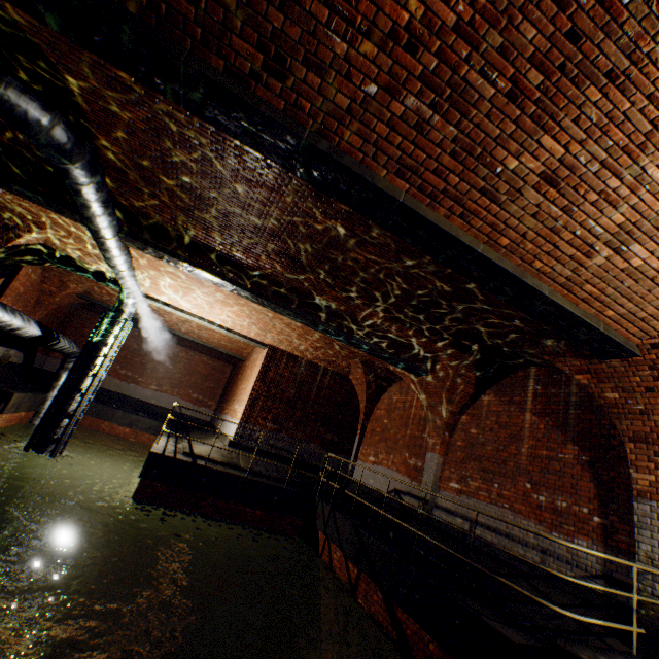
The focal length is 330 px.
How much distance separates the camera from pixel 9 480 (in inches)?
359

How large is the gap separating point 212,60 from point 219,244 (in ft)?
13.5

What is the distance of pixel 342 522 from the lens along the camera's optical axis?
8477 millimetres

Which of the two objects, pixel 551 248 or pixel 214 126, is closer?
pixel 214 126

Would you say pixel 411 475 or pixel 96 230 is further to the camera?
pixel 411 475

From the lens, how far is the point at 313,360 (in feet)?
44.3

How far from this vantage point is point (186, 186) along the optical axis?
562cm

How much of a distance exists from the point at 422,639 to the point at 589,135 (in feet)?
23.7

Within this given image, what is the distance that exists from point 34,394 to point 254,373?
26.6ft

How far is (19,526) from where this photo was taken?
31.4 feet

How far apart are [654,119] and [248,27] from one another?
11.5ft

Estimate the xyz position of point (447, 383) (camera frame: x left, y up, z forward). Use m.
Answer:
(-3.32, -1.52, 9.27)

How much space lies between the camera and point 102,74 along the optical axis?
148 inches

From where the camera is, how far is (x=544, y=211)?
12.1 ft

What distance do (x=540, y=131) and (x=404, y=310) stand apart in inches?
181

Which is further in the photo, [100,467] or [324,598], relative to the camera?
[100,467]

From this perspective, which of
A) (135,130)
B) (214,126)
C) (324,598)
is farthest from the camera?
(324,598)

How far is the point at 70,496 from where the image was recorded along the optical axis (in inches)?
611

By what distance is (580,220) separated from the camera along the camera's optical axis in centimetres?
369

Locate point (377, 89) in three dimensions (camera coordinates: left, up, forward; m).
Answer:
(-0.44, 2.20, 3.02)

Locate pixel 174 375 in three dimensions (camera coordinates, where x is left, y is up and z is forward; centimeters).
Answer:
(960, -284, 2042)

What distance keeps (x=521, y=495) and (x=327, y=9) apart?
28.4ft

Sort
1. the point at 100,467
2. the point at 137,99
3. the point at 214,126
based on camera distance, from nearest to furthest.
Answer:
the point at 214,126 < the point at 137,99 < the point at 100,467
